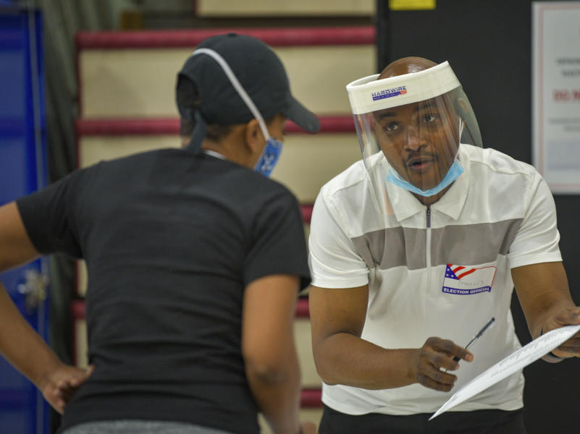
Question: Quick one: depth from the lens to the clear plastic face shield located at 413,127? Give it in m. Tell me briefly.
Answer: About 2.01 metres.

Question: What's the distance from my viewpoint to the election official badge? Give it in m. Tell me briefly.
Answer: Approximately 2.08 metres.

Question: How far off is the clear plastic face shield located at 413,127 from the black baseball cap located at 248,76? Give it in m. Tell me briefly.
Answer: 0.40 metres

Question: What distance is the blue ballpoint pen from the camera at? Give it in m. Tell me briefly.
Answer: Depth: 2.10 metres.

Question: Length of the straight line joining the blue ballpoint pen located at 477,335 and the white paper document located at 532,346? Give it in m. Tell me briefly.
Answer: approx 0.23 metres

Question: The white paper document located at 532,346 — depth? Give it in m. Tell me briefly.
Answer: 1.88 metres from the camera.

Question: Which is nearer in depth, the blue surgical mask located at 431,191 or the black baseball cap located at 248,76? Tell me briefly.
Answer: That's the black baseball cap.

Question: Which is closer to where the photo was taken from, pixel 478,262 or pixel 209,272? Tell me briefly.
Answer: Pretty sure it's pixel 209,272.

